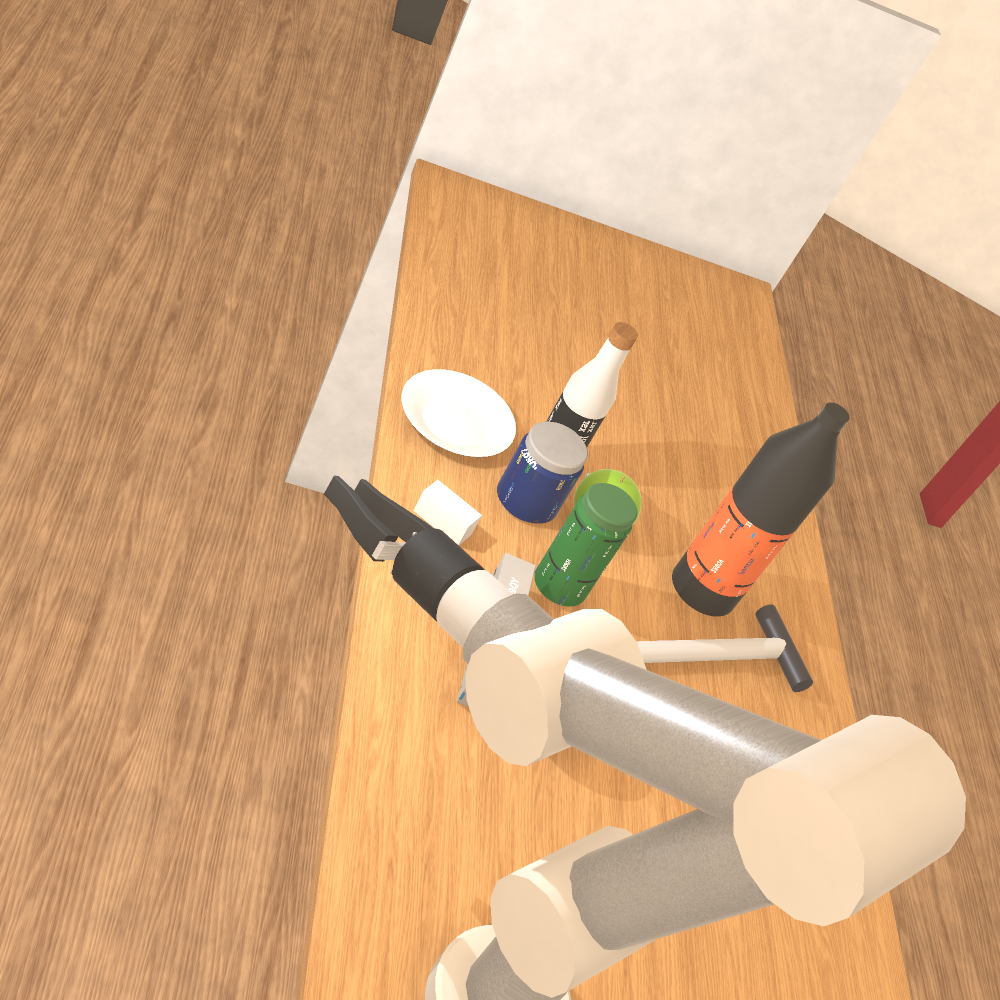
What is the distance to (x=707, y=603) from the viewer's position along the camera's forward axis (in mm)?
1615

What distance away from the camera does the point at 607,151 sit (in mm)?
2066

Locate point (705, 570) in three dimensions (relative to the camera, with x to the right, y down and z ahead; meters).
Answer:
(0.243, 0.084, 1.591)

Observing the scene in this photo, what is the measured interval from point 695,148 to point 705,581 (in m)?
0.787

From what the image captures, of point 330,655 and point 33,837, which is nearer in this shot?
point 33,837

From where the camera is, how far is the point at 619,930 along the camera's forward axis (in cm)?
97.0

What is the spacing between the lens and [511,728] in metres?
1.017

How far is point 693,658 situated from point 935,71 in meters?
2.909

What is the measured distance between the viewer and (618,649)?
103.2 cm

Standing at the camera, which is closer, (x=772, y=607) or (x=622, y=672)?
(x=622, y=672)

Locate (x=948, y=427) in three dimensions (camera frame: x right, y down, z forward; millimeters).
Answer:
(1214, -196, 3637)

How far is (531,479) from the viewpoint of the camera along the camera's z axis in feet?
5.149

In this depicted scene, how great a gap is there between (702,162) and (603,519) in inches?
33.65

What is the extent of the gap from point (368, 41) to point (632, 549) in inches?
105.17

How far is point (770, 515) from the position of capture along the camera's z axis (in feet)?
4.947

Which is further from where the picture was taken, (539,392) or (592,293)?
(592,293)

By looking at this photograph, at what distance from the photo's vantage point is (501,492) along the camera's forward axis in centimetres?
161.5
